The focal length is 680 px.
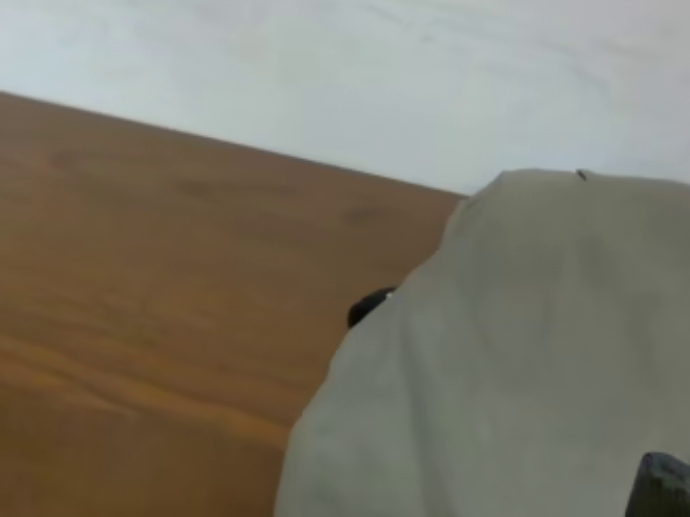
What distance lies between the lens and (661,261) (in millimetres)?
432

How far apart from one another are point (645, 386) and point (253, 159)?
372mm

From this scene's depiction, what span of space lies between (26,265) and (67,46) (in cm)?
27.2

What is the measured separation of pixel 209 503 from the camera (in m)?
0.287

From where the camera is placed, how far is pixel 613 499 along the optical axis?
283 mm

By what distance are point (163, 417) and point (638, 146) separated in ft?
1.526

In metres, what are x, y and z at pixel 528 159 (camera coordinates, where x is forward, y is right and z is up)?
(0.605, 0.159, 0.087)

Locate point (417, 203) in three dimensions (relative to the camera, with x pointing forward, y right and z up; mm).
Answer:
(590, 62, 48)

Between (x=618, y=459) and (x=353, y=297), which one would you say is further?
(x=353, y=297)

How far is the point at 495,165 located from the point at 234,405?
36.4cm

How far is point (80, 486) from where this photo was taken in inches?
10.98

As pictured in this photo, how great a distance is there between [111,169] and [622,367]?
0.388m

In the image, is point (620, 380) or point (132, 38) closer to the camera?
point (620, 380)

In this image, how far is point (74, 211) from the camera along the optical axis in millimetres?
461

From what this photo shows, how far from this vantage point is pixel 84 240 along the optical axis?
434mm

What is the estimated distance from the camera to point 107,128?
0.586m

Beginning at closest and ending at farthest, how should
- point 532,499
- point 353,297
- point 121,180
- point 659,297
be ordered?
point 532,499 → point 659,297 → point 353,297 → point 121,180

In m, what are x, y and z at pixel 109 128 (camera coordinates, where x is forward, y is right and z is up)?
(0.587, -0.210, 0.116)

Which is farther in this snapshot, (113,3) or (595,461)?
(113,3)

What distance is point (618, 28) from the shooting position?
0.547m

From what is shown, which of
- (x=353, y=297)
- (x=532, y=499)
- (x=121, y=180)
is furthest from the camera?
(x=121, y=180)

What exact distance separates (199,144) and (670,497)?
55.2 centimetres

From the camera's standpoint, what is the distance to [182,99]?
0.599 metres
